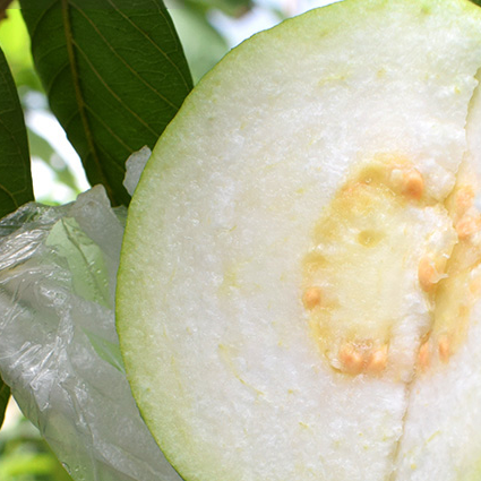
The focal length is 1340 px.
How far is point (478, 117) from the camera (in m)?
0.200
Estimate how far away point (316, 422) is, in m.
0.209
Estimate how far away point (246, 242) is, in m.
0.213
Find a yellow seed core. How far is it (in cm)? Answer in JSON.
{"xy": [392, 273], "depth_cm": 20.8}
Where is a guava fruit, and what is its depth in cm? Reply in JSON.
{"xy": [361, 288], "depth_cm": 21.1}
